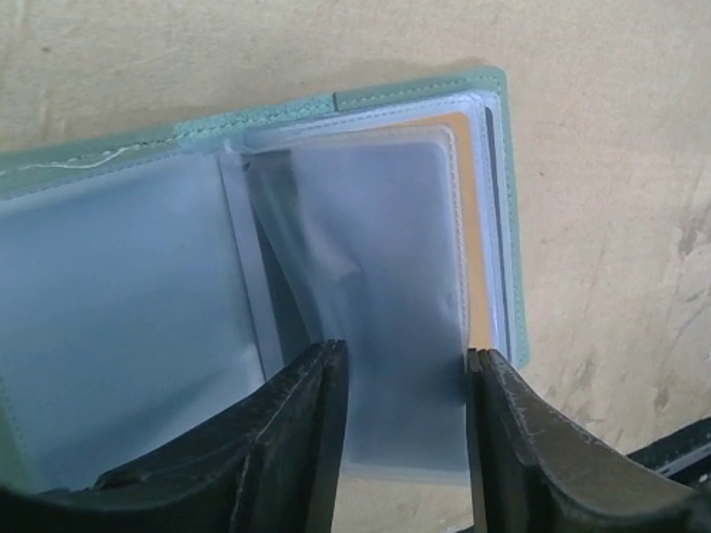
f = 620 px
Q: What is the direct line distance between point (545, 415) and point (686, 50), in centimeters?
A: 22.0
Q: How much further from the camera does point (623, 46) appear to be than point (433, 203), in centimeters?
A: 8.6
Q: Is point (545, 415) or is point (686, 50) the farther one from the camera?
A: point (686, 50)
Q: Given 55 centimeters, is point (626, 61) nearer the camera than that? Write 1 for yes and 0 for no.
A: 1
